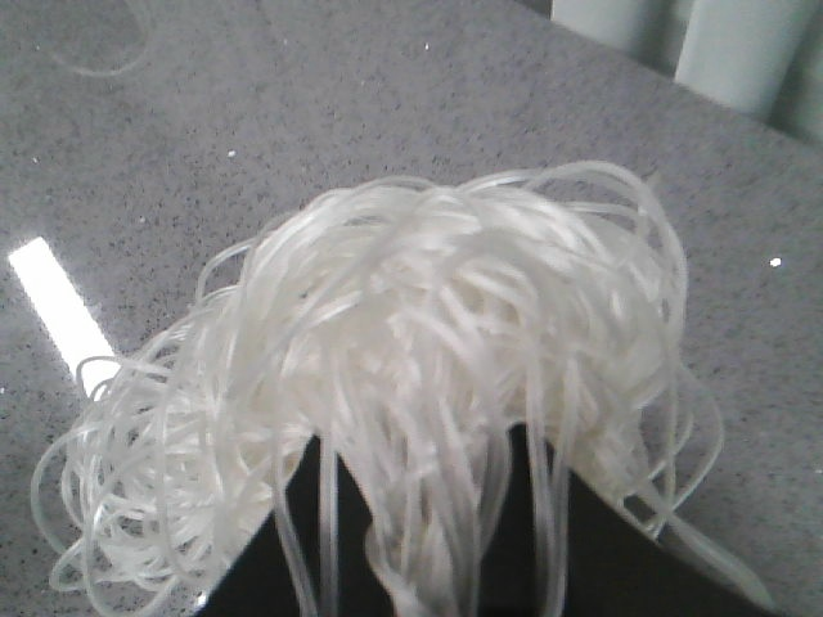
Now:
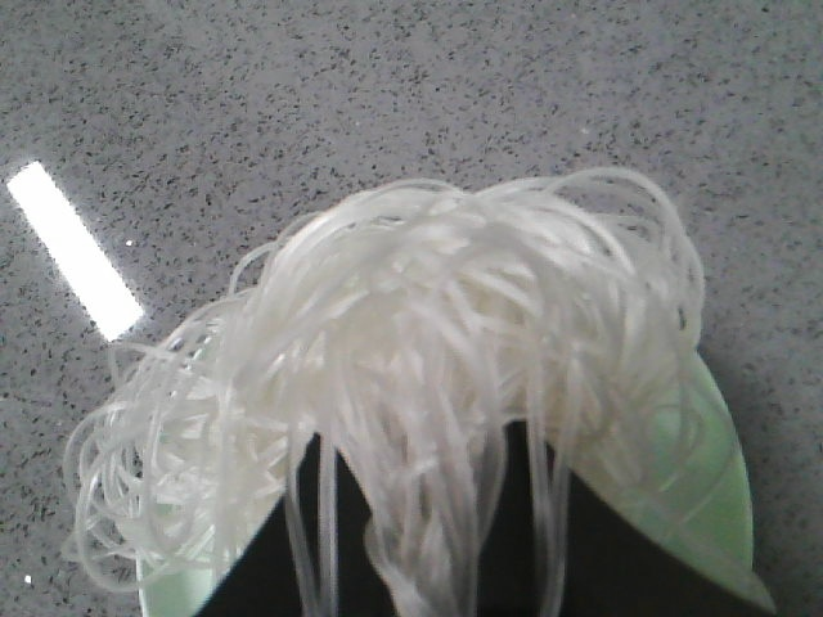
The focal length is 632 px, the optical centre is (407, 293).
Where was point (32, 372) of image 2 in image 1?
hidden
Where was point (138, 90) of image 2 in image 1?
[238, 221]
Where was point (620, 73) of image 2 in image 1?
hidden
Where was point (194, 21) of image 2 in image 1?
[278, 176]
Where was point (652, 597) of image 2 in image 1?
on the gripper
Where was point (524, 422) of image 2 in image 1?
on the gripper
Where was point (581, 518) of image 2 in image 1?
on the gripper
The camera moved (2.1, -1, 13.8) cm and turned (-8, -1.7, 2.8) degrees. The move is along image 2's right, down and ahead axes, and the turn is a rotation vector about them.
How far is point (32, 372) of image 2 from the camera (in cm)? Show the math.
Same point in image 1: hidden, so can't triangulate
Depth by eye ≈ 25.8 cm
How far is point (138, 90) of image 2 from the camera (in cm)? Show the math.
Same point in image 1: (238, 221)
Lens distortion: small
Without the rotation = (238, 221) rotated by (8, 1.7, -2.8) degrees = (248, 139)
Disparity in x = 248 − 138 = 110 px
Pixels from centre = 248 − 407 = -159 px
Depth = (focal length × move right − pixels from centre × move ahead) ÷ disparity = (632 × 2.1 − (-159) × 13.8) ÷ 110 = (1327.2 − (-2194.2)) ÷ 110 = 3521.4 ÷ 110 = 32.0 cm
